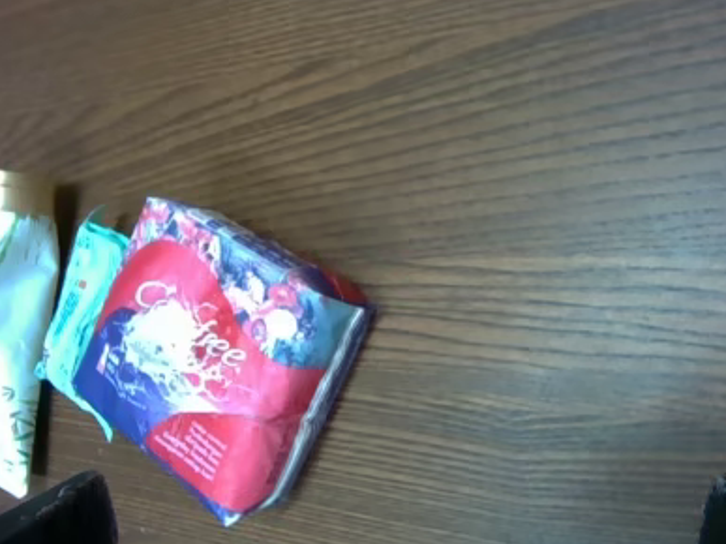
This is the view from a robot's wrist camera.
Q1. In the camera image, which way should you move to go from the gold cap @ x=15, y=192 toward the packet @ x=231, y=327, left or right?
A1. right

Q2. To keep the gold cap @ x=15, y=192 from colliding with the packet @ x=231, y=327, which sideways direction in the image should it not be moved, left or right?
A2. right

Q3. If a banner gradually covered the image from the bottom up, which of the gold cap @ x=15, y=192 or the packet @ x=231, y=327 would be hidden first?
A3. the packet

